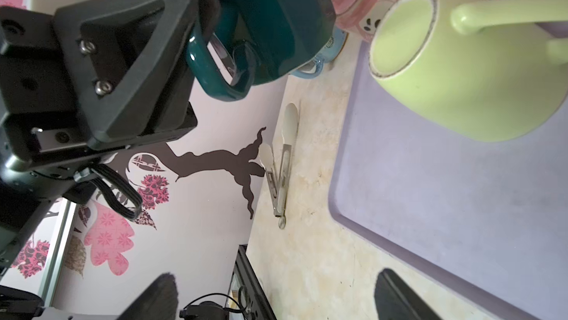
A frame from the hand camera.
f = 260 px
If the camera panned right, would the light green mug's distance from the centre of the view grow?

no

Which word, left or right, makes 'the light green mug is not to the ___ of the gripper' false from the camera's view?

right

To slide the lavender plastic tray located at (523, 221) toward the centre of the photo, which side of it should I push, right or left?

right

